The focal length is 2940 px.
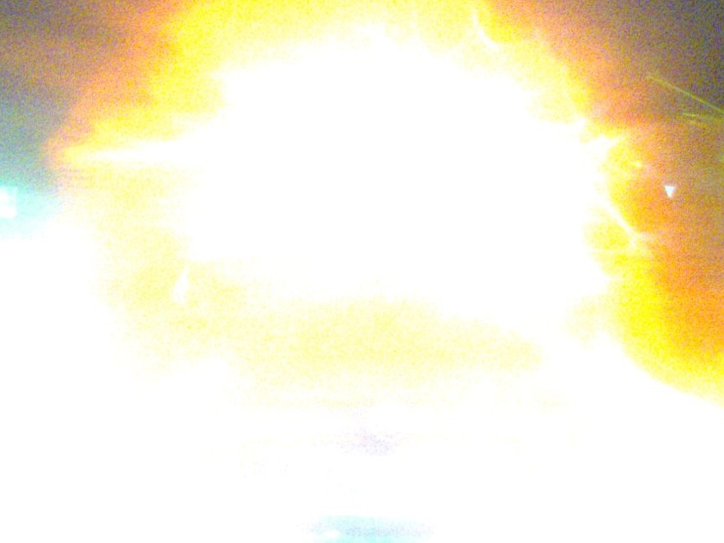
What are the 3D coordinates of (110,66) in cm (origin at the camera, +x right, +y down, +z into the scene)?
(-54, -44, 634)

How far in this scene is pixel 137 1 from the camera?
652 cm

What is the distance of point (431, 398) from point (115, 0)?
111 cm

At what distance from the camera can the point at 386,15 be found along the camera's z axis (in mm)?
6388

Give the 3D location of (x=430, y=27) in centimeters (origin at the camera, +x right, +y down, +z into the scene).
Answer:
(15, -53, 640)

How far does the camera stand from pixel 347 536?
21.1ft

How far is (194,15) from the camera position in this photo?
6.43 m

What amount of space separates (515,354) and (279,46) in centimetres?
84

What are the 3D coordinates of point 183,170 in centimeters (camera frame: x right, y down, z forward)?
(-40, -22, 661)

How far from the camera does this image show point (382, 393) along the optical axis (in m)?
6.42

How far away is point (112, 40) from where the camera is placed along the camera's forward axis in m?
6.42

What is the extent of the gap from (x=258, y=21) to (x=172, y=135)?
0.35 metres

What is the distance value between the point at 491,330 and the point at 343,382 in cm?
34

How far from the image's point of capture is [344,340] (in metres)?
6.45

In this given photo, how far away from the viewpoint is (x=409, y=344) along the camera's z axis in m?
6.41

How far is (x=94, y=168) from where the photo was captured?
653cm

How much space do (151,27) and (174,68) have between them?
18 centimetres

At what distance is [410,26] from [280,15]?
0.28 m
